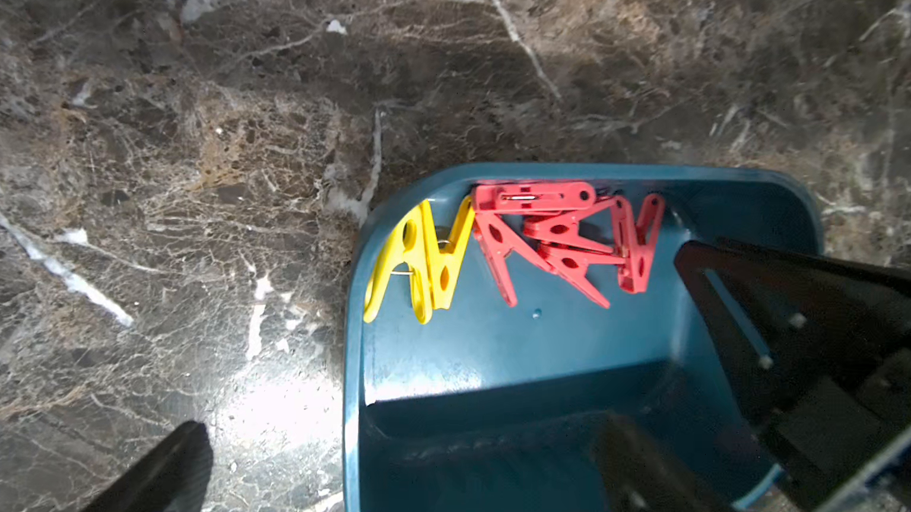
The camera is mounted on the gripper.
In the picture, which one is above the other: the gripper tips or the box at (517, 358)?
the box at (517, 358)
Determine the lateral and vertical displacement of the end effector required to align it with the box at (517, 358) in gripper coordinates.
right: 0.069 metres and down: 0.089 metres
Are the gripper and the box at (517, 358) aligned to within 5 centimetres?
no
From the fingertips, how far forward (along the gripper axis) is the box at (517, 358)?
0.109 metres
